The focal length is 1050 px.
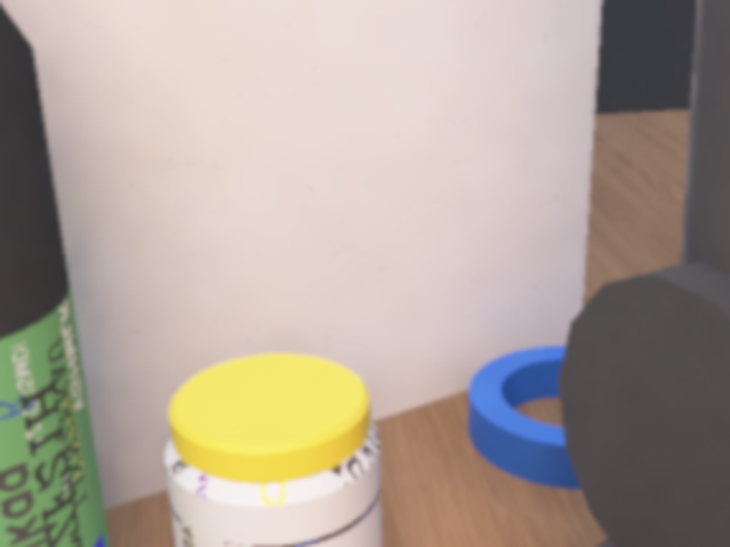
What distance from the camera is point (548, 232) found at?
0.594 metres

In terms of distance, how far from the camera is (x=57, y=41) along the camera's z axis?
422 mm

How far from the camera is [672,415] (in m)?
0.306

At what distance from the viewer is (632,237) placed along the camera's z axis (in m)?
0.821

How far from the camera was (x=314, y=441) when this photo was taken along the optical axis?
34.4 centimetres

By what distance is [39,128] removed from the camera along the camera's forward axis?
0.320 m

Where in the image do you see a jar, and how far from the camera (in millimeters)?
(278, 525), 346 millimeters
